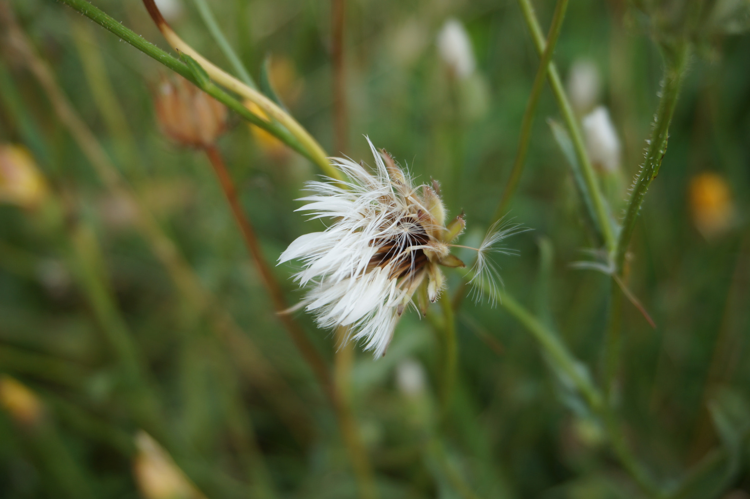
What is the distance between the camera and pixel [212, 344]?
17.6 centimetres
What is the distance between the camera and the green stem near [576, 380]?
11.3 centimetres
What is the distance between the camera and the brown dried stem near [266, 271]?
12.3 centimetres
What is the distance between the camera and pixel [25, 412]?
15.9 centimetres
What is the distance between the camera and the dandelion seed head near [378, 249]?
9.4 centimetres
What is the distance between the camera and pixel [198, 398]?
18.1 centimetres
